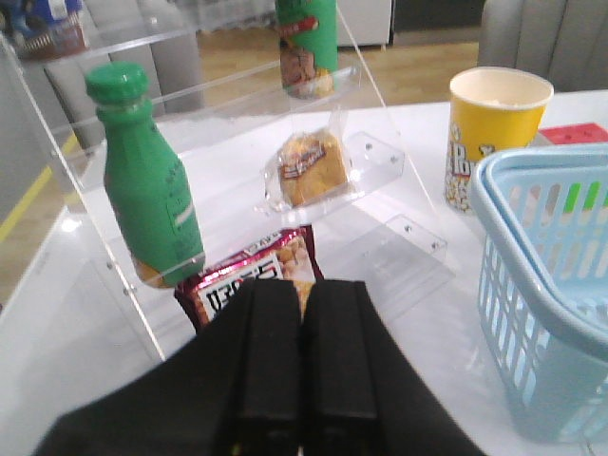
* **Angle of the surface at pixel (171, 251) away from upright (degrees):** 0
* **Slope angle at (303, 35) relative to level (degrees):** 88
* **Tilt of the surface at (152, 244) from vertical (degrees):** 0
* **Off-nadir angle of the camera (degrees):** 50
